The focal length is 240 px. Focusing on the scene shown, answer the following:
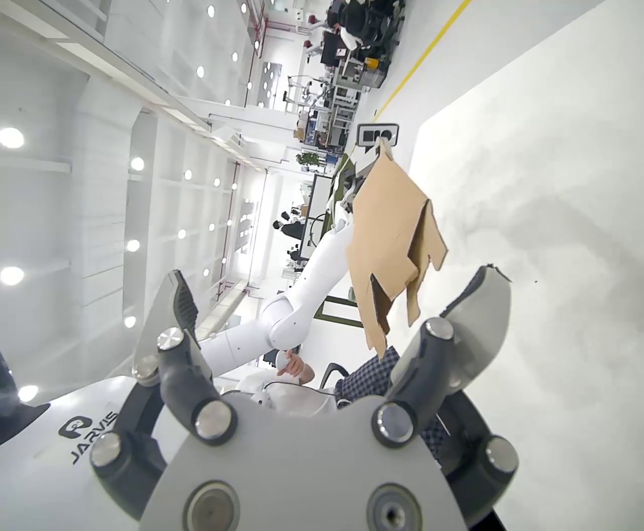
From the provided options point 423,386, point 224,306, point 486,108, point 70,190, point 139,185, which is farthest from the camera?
point 224,306

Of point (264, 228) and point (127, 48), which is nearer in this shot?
point (127, 48)

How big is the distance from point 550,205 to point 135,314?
5464 mm

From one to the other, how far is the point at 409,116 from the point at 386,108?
72.9 cm

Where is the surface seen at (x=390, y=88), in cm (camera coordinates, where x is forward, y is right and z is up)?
(240.2, 70.1, 165.0)

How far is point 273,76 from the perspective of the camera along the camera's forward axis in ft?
16.688

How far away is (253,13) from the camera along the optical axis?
4.587 metres

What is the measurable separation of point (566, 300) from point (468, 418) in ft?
0.841

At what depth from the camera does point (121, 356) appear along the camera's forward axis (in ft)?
12.894

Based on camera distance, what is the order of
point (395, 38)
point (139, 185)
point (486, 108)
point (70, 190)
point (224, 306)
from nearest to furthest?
point (486, 108)
point (395, 38)
point (70, 190)
point (139, 185)
point (224, 306)

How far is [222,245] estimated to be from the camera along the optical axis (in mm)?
6293

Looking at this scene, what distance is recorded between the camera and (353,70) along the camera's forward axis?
2.600 m

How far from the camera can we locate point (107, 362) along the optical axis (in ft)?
12.120

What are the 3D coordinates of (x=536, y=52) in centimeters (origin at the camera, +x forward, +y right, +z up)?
(30.1, 30.0, 27.6)

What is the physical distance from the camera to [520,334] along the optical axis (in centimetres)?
27.7

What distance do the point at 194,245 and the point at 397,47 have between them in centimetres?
515.9

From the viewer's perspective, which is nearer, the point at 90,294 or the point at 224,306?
the point at 90,294

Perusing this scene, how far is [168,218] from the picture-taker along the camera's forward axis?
4560mm

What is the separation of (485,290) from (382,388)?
804 millimetres

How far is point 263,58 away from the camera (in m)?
5.048

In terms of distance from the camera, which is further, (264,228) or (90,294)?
(264,228)

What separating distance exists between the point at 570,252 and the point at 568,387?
0.450 feet

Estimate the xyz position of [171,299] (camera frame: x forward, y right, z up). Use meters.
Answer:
(0.093, -0.060, -0.020)
